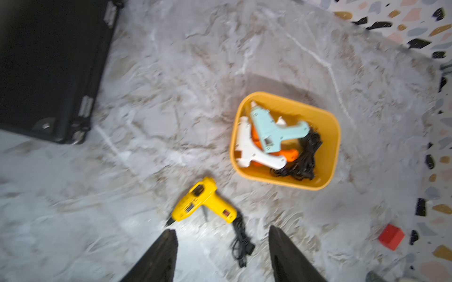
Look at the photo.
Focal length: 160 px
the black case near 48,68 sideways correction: 11 inches left.
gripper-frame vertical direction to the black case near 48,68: Up.
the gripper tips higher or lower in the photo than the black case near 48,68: Lower.
